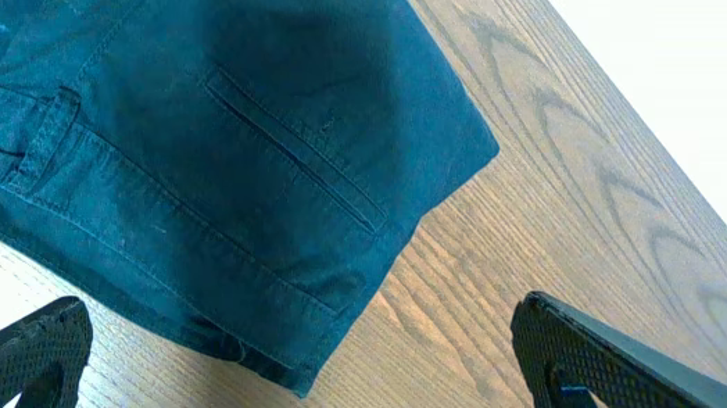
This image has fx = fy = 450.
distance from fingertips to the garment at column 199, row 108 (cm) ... 16
